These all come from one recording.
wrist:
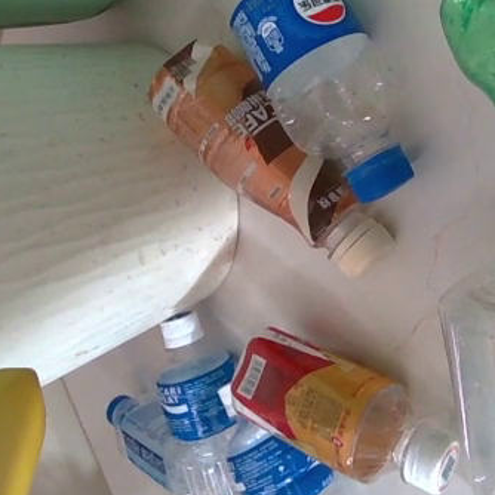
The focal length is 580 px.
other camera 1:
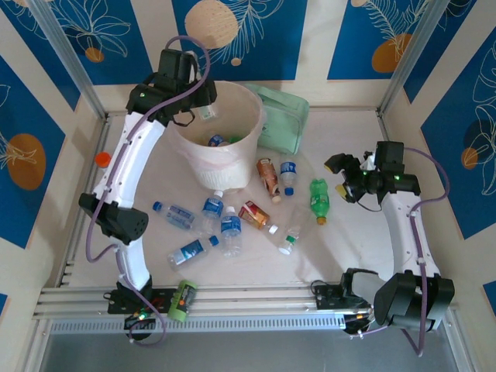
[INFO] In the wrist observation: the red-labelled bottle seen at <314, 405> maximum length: 5.3 in
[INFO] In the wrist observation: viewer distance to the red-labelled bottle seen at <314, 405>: 12.6 in
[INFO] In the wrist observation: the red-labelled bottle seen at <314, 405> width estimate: 2.2 in
